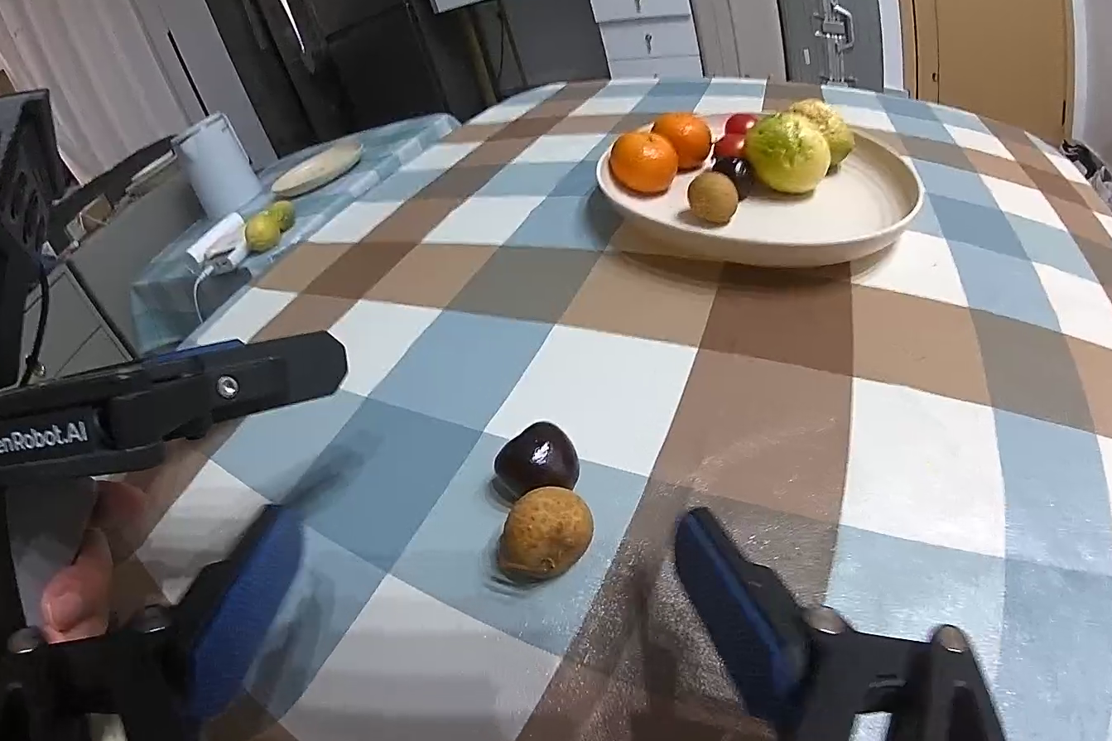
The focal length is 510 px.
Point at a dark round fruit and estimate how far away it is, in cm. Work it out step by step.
Location: (536, 458)
Edge pixels: (493, 469), (576, 451)
Span in the image = sqrt((576 - 493)^2 + (469 - 451)^2) = 85 px
True span ≈ 2.7 cm
Distance from the camera = focal length * true span / span in the image = 510 * 2.7 / 85 = 16.2 cm
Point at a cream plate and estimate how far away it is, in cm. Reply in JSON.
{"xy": [844, 214], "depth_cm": 22.3}
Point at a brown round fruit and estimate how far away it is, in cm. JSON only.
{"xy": [546, 534], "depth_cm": 13.2}
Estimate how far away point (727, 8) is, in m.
1.186
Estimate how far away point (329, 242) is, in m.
0.389
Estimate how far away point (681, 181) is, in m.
0.291
